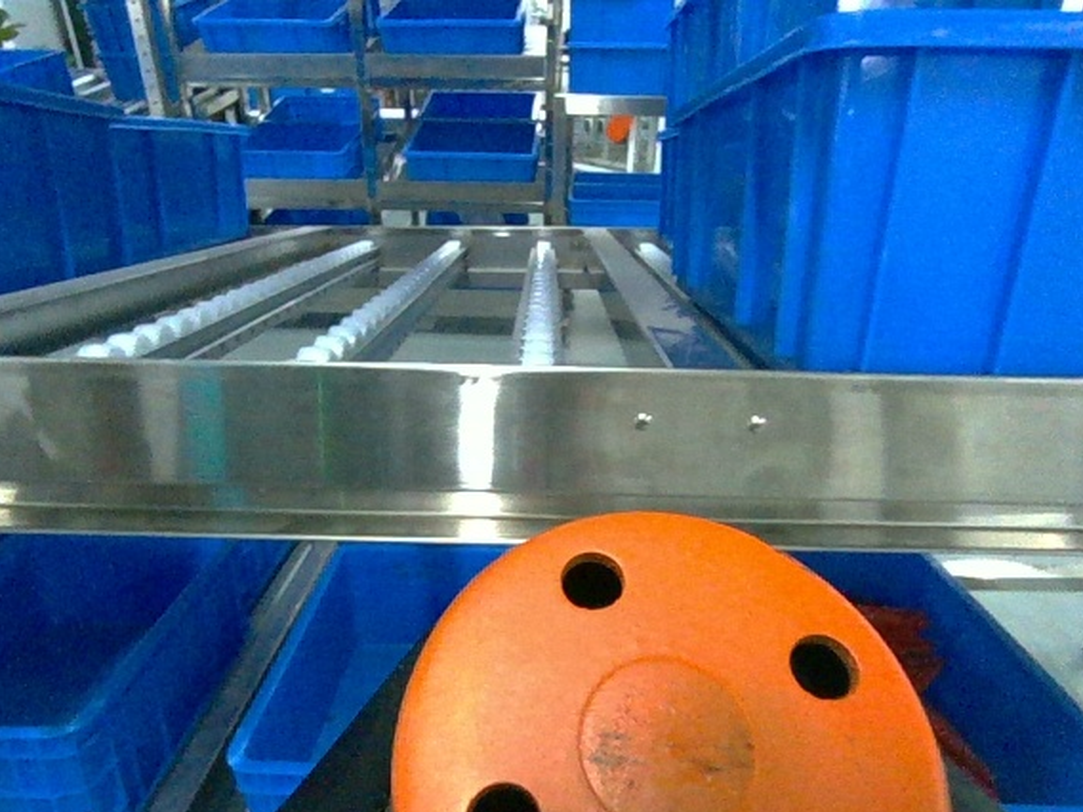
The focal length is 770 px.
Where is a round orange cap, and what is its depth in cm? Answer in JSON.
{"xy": [668, 732], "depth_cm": 6.5}
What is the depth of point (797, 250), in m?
0.389
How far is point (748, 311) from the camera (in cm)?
49.6
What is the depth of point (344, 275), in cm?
106.0
